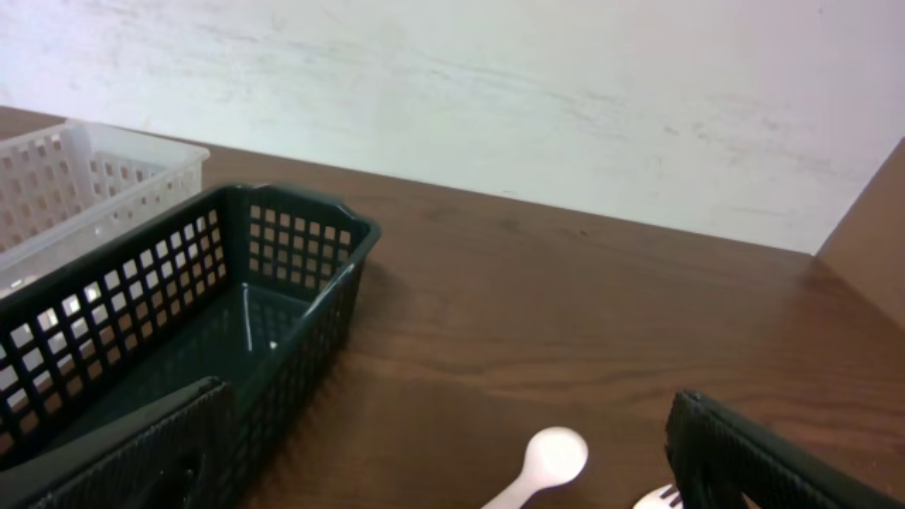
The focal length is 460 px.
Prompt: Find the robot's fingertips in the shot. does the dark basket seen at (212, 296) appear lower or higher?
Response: In the shot, the dark basket seen at (212, 296) appears higher than the robot's fingertips.

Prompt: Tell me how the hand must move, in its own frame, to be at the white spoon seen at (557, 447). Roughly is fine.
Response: Should be 7 centimeters to the right, 16 centimeters down and 14 centimeters forward.

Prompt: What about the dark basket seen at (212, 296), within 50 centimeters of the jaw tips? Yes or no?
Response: Yes

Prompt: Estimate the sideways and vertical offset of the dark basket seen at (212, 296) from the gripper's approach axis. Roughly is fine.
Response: Aligning the claw with the dark basket seen at (212, 296) in the gripper's own frame takes 18 centimeters to the left and 10 centimeters down.

